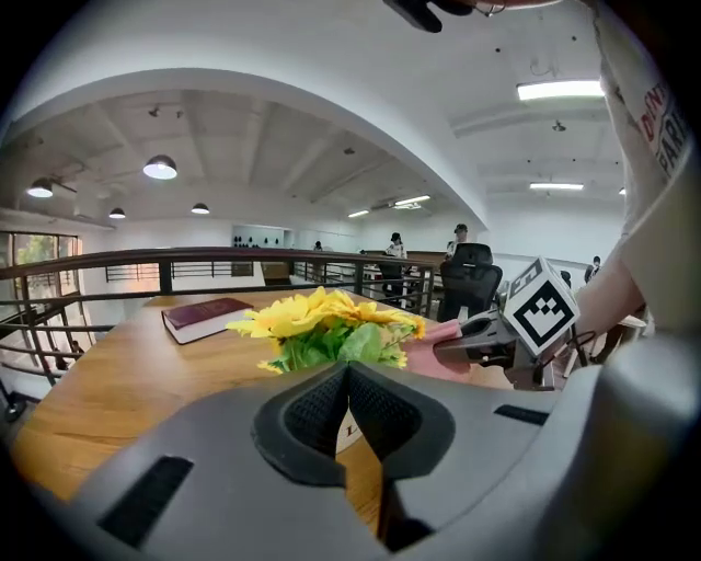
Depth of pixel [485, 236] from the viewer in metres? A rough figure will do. 4.0
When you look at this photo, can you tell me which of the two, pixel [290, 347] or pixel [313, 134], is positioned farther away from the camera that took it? pixel [313, 134]
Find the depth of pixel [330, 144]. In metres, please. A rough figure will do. 3.0
